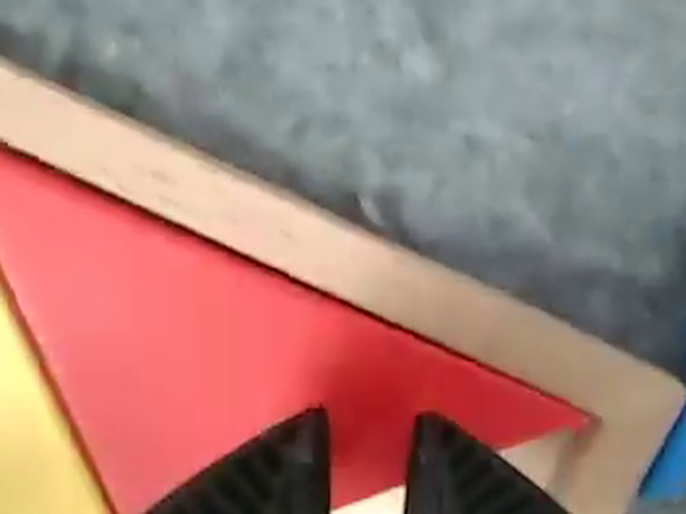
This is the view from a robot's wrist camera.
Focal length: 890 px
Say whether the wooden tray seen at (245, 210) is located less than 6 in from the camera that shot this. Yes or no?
Yes
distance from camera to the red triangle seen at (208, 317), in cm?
12.4 cm
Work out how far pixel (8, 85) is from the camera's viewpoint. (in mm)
121 mm
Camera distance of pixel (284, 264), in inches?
4.8 in
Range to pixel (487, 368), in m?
0.124 m
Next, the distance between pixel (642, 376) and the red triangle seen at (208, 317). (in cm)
6.1 cm
